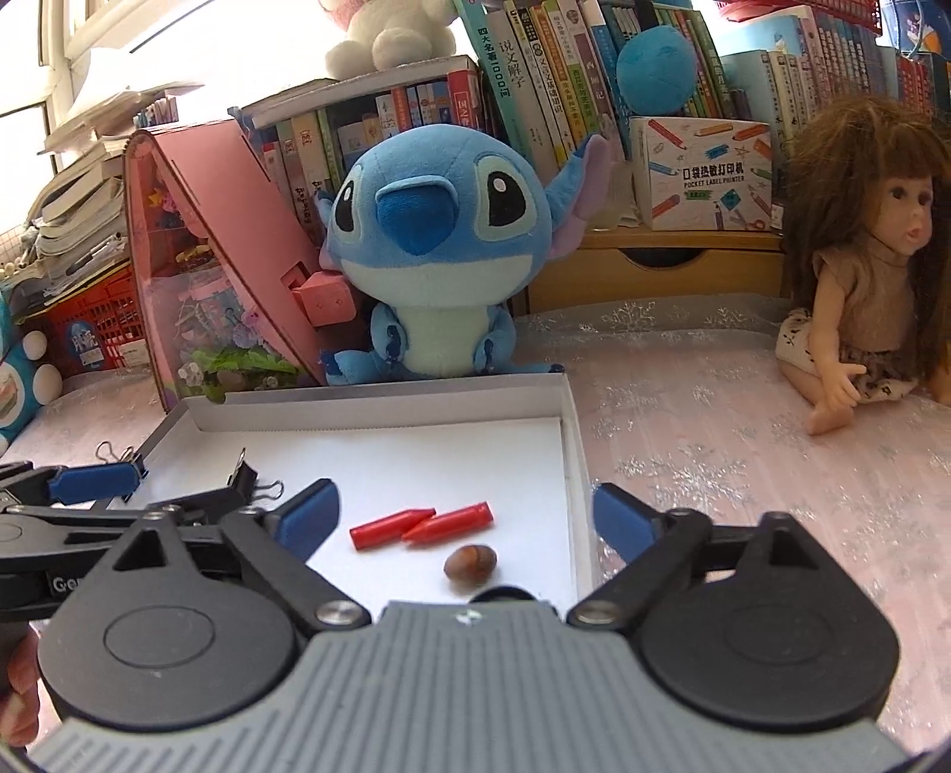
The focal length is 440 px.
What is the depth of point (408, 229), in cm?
23.5
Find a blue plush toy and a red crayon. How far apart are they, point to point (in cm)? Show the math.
Blue plush toy: pixel (440, 223), depth ~ 23.2 cm
Red crayon: pixel (476, 516), depth ~ 21.2 cm
Difference in the image plane ~ 15.4 cm
Depth difference = 23.2 - 21.2 = 2.0 cm
Distance = sqrt(difference in the image plane**2 + depth difference**2) = sqrt(15.4**2 + 2.0**2) = 15.5 cm
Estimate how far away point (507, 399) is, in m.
0.269
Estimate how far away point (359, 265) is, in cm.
26.3
